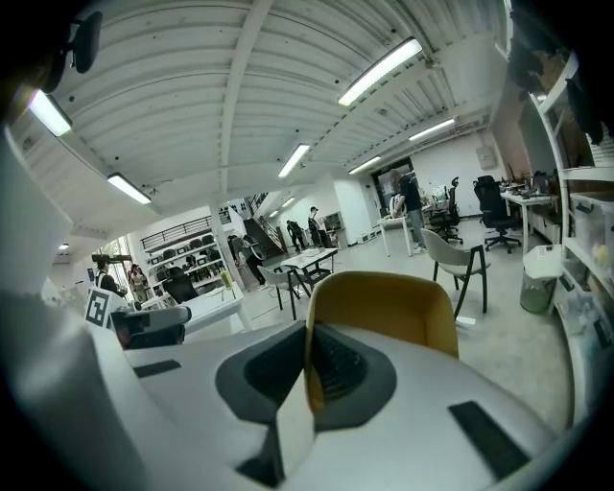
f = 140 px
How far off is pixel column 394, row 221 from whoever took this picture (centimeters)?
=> approx. 247.9 cm
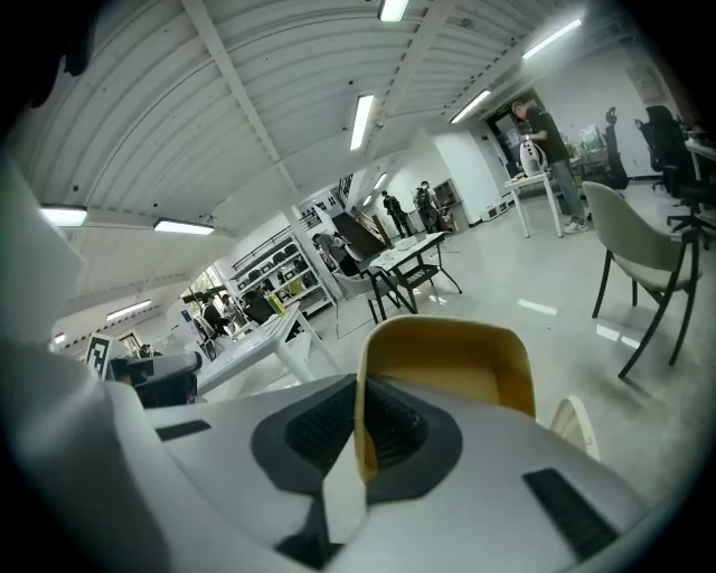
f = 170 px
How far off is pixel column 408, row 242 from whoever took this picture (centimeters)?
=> approx. 154.4 cm
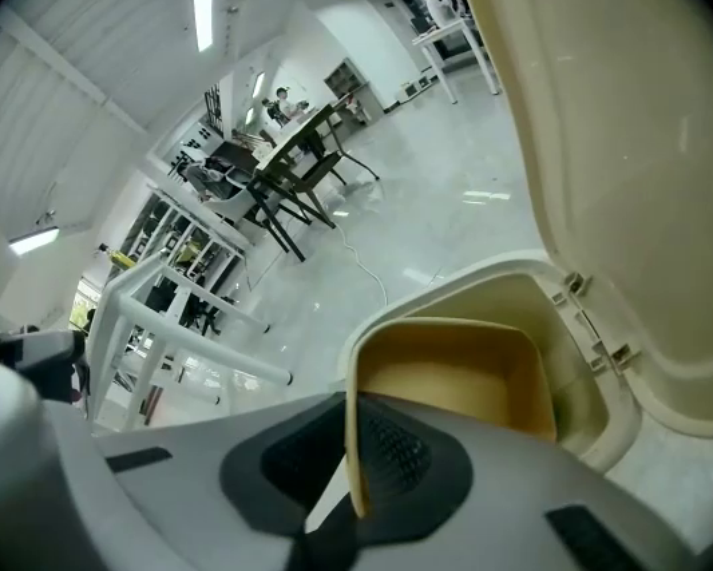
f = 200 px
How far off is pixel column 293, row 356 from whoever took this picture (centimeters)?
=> approx. 93.1 cm
